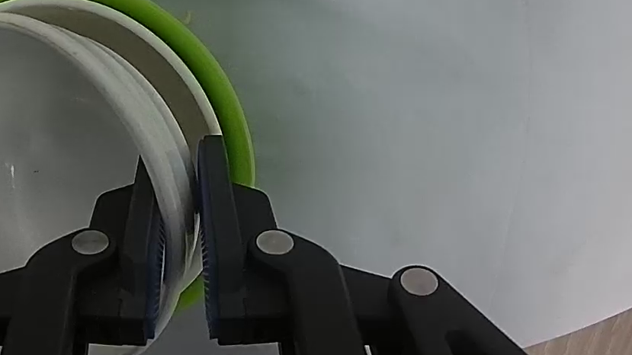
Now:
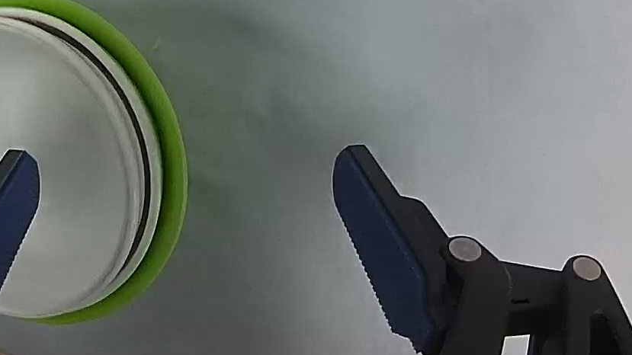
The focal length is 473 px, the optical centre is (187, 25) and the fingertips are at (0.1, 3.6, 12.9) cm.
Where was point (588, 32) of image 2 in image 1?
out of view
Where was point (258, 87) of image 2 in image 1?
[299, 54]
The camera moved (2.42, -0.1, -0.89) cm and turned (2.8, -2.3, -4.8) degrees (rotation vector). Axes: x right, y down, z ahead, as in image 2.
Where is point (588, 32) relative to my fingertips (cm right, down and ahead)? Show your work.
Same point in image 1: out of view, so can't triangulate
Depth by eye ≈ 17.0 cm
Right of the camera ≈ 19.7 cm
Down from the camera ≈ 0.4 cm
Offset = (right, down, depth) - fingertips = (19.7, 0.4, 17.0) - (0.1, 3.6, 12.9) = (19.6, -3.2, 4.1) cm
If I closed now, would that point be between the fingertips? no
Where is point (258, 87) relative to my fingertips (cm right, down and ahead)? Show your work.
Same point in image 1: (299, 54)
Lens distortion: small
Corrected for the turn = (299, 54) rotated by (-2.8, 2.3, 4.8) degrees = (316, 88)
Disparity in x = 316 - 258 = 58 px
Pixels from centre = 316 - 187 = 129 px
Depth = (focal length × move right - pixels from centre × move ahead) / disparity = (473 × 2.42 - 129 × (-0.89)) / 58 = (1144.66 - (-114.81)) / 58 = 1259.47 / 58 = 21.7 cm
Right of the camera = (x - centre x) × depth / focal length = (258 - 187) × 21.7 / 473 = 3.3 cm
Down from the camera = (y - centre y) × depth / focal length = (87 - 25) × 21.7 / 473 = 2.8 cm
Offset = (right, down, depth) - fingertips = (3.3, 2.8, 21.7) - (0.1, 3.6, 12.9) = (3.2, -0.8, 8.8) cm
If I closed now, would that point be between the fingertips? no
